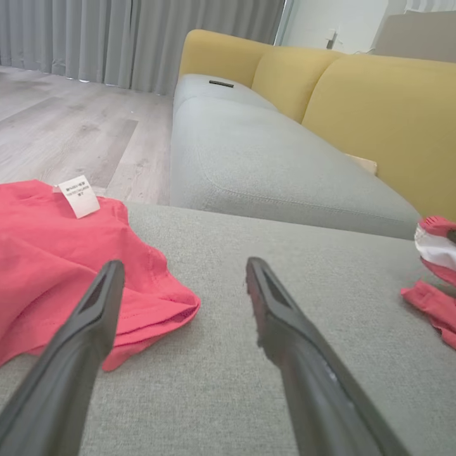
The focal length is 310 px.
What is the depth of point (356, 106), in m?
1.128
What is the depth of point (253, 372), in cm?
21.8
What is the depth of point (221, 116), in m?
1.067
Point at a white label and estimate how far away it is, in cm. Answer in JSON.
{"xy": [77, 190], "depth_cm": 27.2}
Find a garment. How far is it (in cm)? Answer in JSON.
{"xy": [9, 289], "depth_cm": 17.7}
